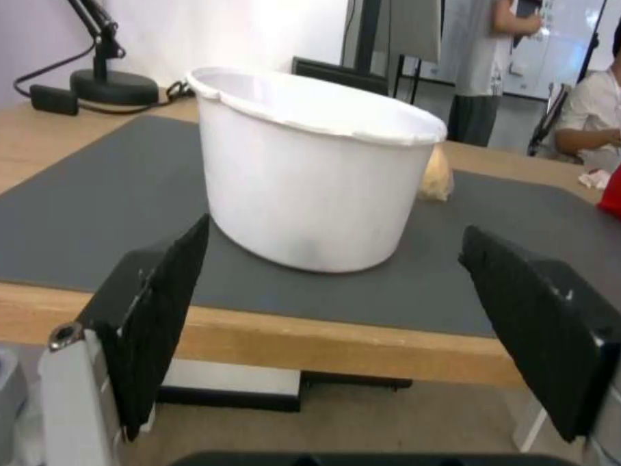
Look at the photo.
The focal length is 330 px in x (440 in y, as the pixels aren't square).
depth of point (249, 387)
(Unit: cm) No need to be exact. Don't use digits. one hundred ten centimetres
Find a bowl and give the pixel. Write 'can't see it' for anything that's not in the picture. (310, 194)
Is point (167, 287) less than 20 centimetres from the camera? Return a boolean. true
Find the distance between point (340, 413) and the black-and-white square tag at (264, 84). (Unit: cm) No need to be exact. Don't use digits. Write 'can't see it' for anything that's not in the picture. can't see it
